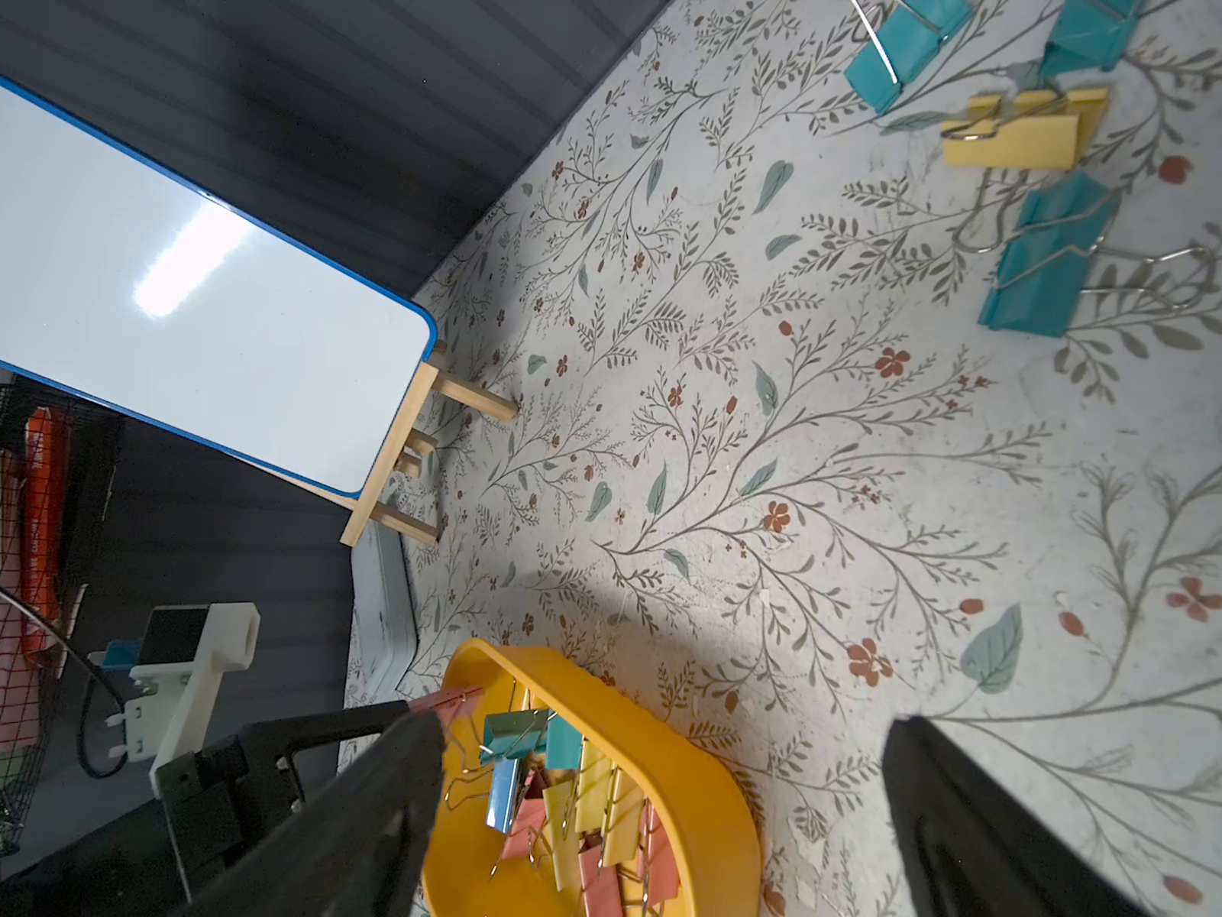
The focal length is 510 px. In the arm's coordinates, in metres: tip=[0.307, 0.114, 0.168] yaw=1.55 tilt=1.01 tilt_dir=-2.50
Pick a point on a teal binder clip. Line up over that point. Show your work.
Teal binder clip: pixel (901, 36)
Spot straight below the gripper: (947, 669)
Offset right in the picture ≈ 0.020 m (measured parallel to the ground, though from here the point appears left of the landing spot)
Offset up in the picture ≈ 0.265 m
Picture right, in the arm's axes = (cos(yaw), sin(yaw)) = (cos(1.55), sin(1.55)) = (0.021, 1.000)
Picture up, in the arm's axes = (-sin(yaw), cos(yaw)) = (-1.000, 0.021)
Move = offset right × picture right + offset up × picture up = 0.020 × (0.021, 1.000) + 0.265 × (-1.000, 0.021) = (-0.265, 0.026) m
New position = tip + move = (0.307, 0.114) + (-0.265, 0.026) = (0.042, 0.140) m
Length of the move = √((-0.265)² + 0.026²) = 0.266 m
Lined up before moving (within 0.02 m)? 0.266 ≥ 0.02, so no
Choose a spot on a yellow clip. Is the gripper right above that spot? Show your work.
Yellow clip: pixel (1039, 135)
Spot straight below the gripper: (947, 669)
Offset right in the picture ≈ 0.062 m
Offset up in the picture ≈ 0.185 m
Picture right, in the arm's axes = (cos(yaw), sin(yaw)) = (cos(1.55), sin(1.55)) = (0.021, 1.000)
Picture up, in the arm's axes = (-sin(yaw), cos(yaw)) = (-1.000, 0.021)
Move = offset right × picture right + offset up × picture up = 0.062 × (0.021, 1.000) + 0.185 × (-1.000, 0.021) = (-0.184, 0.066) m
New position = tip + move = (0.307, 0.114) + (-0.184, 0.066) = (0.123, 0.180) m
Length of the move = √((-0.184)² + 0.066²) = 0.195 m
Lined up (within 0.02 m)? 0.195 ≥ 0.02, so no
